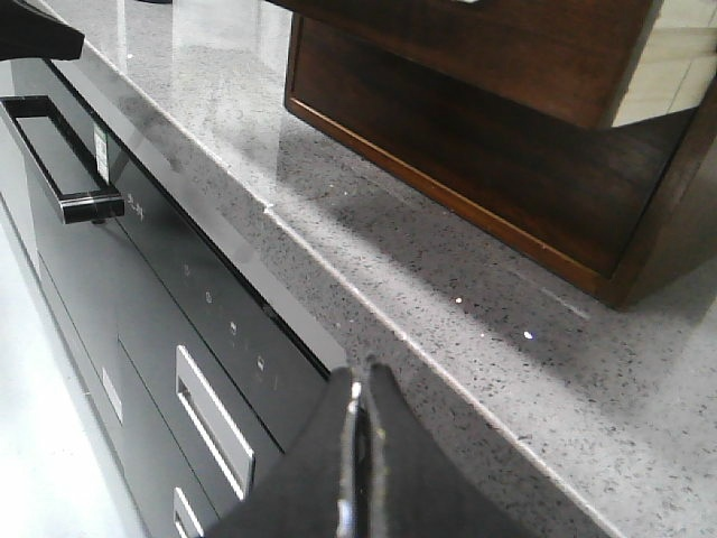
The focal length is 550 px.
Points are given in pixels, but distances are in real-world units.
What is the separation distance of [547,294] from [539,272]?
2.1 centimetres

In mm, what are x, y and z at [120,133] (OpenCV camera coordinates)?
(-251, -128, 572)

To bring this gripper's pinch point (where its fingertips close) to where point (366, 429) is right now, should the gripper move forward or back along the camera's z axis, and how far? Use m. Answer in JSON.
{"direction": "back", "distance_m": 0.024}

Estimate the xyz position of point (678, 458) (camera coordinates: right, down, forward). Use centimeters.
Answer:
(12.5, 8.0, 22.0)

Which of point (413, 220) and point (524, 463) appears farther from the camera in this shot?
point (413, 220)

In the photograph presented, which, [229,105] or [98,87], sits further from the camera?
[98,87]

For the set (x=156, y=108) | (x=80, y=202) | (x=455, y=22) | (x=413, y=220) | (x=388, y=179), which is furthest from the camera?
(x=80, y=202)

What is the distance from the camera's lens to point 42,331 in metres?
1.50

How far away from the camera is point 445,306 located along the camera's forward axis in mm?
281

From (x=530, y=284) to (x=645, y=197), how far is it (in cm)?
7.4

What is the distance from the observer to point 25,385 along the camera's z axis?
4.409 ft

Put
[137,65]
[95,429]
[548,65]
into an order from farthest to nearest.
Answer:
[95,429] → [137,65] → [548,65]

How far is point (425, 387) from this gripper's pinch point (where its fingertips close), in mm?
136

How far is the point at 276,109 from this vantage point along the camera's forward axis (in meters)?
0.50

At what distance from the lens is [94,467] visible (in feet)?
3.87

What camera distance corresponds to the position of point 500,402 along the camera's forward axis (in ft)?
0.75

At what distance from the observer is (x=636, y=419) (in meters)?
0.23

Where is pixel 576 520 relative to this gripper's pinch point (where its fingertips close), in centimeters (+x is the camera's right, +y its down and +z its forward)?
(7.4, 6.1, 7.8)

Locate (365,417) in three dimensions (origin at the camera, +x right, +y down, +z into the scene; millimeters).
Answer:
(0, 27, 93)

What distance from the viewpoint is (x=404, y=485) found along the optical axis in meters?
0.07

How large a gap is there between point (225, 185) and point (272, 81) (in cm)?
23.2

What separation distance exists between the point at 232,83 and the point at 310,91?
3.89 inches

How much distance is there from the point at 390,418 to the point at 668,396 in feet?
0.70

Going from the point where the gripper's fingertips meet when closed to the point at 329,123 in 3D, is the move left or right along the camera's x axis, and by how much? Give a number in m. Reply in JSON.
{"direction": "left", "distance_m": 0.028}

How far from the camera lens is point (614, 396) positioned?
24.5cm

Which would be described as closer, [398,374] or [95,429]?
[398,374]

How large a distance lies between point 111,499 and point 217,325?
0.86 m
